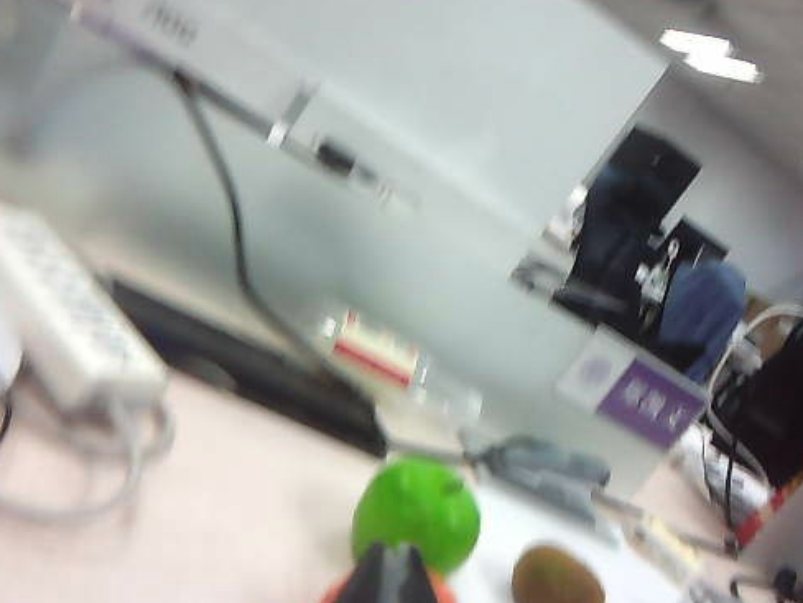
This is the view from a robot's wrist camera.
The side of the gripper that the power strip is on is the left.
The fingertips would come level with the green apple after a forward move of 26.5 cm.
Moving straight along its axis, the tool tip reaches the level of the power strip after 27.9 cm.
